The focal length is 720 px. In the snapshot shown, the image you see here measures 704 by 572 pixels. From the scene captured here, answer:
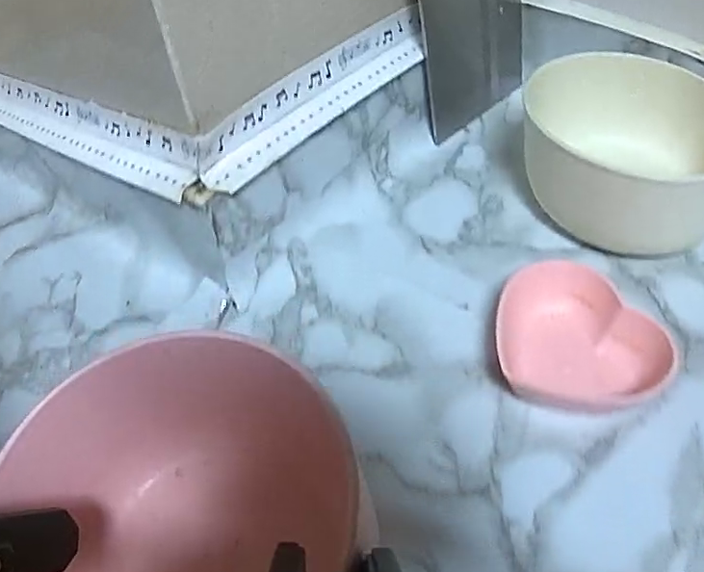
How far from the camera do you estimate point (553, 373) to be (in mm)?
278

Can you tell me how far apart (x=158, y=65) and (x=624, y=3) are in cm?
26.7

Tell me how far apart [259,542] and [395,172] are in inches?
9.74

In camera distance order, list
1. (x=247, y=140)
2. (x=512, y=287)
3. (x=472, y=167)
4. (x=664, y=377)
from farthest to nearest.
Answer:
(x=472, y=167) > (x=247, y=140) > (x=512, y=287) > (x=664, y=377)

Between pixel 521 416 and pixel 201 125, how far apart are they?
7.01 inches

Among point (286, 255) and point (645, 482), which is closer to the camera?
point (645, 482)

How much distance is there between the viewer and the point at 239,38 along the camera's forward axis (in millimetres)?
293

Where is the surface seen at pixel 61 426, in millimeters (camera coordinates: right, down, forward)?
(-81, 37, 186)

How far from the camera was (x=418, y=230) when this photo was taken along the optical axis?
0.352 metres

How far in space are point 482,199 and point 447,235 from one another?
3.3 centimetres

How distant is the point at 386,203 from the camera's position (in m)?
0.371

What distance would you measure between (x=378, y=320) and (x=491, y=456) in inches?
3.29

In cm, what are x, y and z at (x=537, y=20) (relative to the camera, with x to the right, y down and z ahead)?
(11.4, -16.8, 41.6)

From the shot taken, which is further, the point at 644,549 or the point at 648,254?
the point at 648,254

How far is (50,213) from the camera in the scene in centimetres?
40.6

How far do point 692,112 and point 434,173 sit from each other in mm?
144

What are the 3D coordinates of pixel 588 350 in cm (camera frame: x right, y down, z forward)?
(9.9, 2.5, 28.7)

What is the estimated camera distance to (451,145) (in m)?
0.402

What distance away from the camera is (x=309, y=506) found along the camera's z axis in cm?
17.6

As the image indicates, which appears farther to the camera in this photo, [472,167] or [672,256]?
[472,167]

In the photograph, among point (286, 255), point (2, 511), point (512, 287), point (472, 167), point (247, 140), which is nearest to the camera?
point (2, 511)

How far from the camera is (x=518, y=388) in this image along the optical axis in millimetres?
263

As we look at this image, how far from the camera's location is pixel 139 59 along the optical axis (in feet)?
0.932
